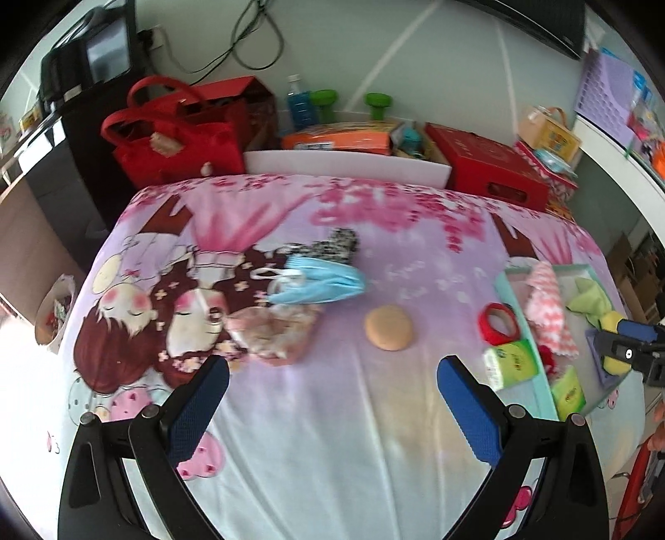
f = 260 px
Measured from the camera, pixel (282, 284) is 23.9 centimeters away.
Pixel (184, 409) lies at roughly 6.6 centimeters from the camera.
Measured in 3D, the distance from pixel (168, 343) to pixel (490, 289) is 40.8 centimeters.
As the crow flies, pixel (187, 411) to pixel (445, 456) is 22.7 centimeters.
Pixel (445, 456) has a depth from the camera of 18.2 centimeters.
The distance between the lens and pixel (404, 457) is 18.4 centimeters.
